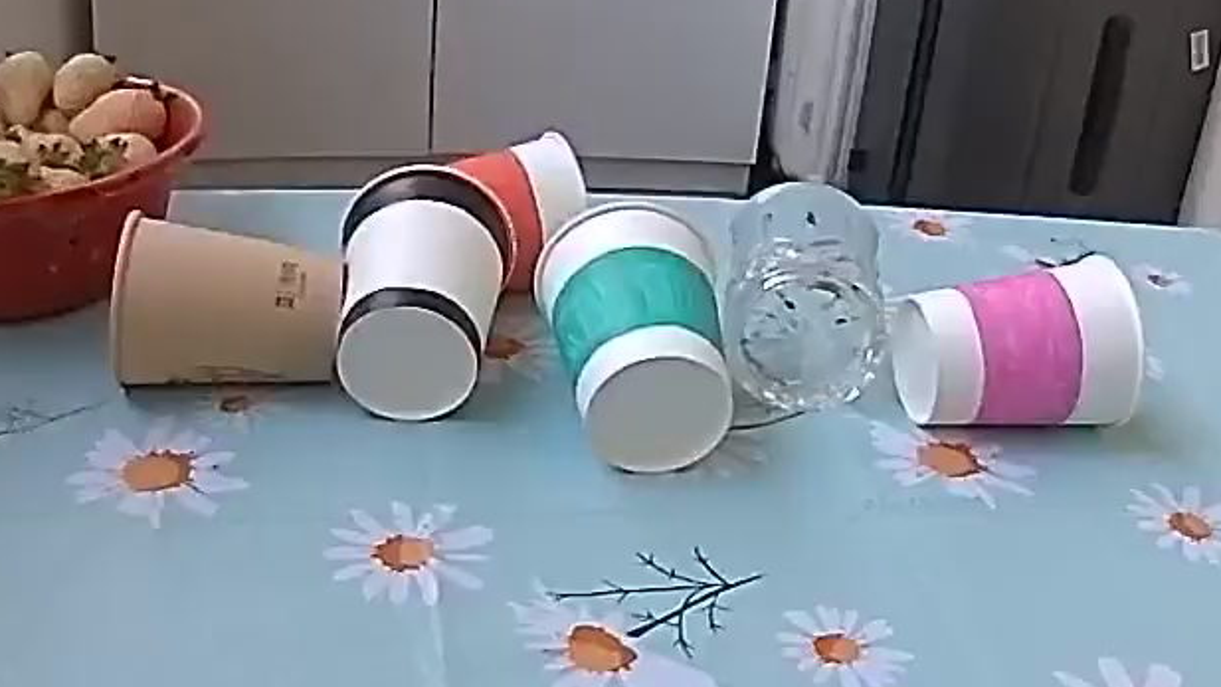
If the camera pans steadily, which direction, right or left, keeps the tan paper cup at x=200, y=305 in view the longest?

left

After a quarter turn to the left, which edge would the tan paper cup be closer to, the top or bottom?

bottom

